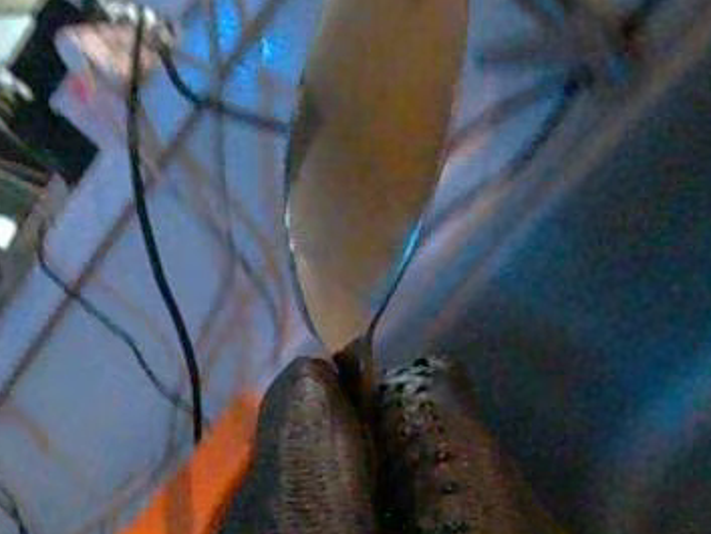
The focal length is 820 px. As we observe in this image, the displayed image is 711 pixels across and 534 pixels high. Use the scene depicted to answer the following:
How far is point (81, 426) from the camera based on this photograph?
0.651 metres

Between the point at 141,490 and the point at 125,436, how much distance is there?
52mm

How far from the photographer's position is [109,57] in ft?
1.864

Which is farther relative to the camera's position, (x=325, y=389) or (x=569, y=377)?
(x=569, y=377)

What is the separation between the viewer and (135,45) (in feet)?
1.848

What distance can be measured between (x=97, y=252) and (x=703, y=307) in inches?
16.30

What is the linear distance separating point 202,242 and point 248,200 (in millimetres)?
47

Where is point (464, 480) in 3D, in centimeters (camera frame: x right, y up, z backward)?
(1.0, -1.9, -7.1)

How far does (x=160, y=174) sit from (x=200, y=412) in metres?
0.173

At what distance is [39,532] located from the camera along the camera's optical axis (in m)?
0.702

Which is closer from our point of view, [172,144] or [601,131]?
[601,131]

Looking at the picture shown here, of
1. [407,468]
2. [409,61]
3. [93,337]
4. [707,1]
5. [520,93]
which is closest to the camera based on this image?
[407,468]

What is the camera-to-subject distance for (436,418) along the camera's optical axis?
83 millimetres

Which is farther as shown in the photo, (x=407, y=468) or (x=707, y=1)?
(x=707, y=1)

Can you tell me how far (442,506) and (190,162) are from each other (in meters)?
0.525

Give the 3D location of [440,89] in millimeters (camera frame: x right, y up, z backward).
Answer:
(11, 22, -104)

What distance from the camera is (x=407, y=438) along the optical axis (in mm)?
81

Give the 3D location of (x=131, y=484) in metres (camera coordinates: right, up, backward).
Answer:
(-0.191, -0.186, -0.667)

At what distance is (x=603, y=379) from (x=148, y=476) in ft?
1.238

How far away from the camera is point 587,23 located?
47.3 cm

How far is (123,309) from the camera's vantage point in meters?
0.606

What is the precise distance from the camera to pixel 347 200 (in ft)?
0.345

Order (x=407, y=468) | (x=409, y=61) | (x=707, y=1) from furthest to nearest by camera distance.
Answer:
1. (x=707, y=1)
2. (x=409, y=61)
3. (x=407, y=468)
